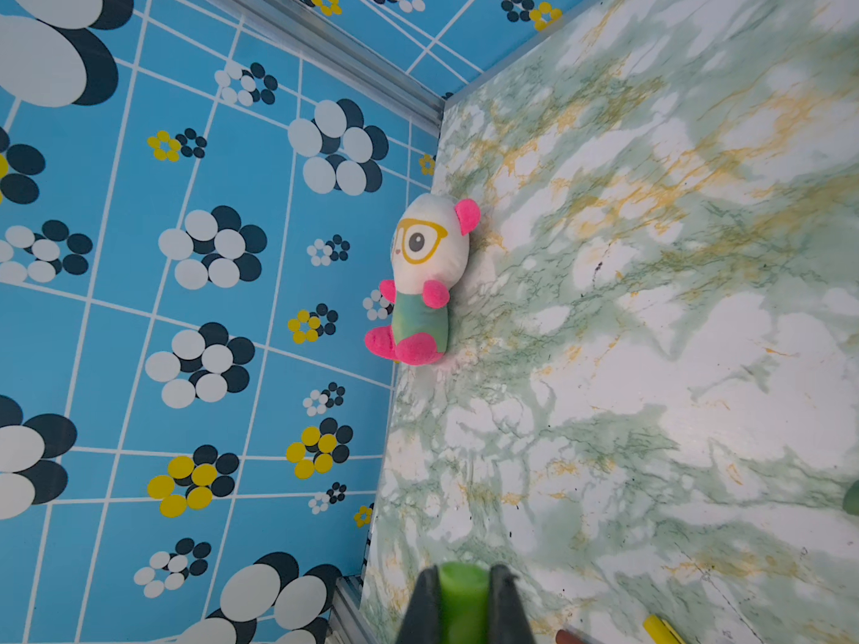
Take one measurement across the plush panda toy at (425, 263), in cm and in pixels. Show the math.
Real size ≈ 18.5 cm
Opposite edges: (401, 361), (443, 196)
Size in pixels = √((443 − 401)² + (361 − 196)²) = 170 px
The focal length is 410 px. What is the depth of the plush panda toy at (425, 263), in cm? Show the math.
Distance = focal length × real size / size in pixels = 410 × 18.5 / 170 = 44.6 cm
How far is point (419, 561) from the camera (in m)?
0.489
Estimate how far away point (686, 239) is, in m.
0.292
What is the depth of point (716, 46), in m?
0.296
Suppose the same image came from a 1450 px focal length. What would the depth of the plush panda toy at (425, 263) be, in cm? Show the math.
Distance = focal length × real size / size in pixels = 1450 × 18.5 / 170 = 157.8 cm
